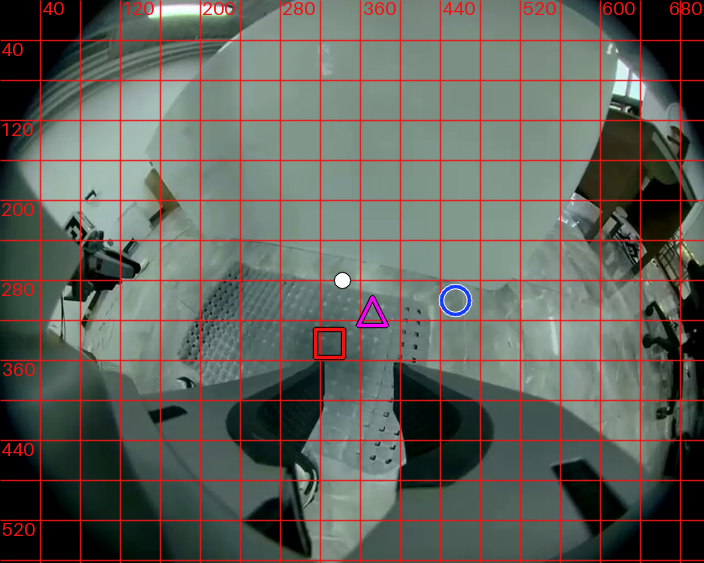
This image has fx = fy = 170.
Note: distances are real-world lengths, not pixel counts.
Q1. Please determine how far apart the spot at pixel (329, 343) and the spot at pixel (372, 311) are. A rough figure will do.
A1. about 12 centimeters

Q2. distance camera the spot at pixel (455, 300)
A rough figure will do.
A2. about 37 centimeters

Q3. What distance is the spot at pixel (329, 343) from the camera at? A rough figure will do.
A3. about 35 centimeters

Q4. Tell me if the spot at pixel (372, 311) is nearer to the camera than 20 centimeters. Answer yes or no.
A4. no

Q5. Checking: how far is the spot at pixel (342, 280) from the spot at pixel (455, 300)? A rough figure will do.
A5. about 30 centimeters

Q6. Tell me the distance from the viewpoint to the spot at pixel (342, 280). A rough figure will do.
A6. about 45 centimeters

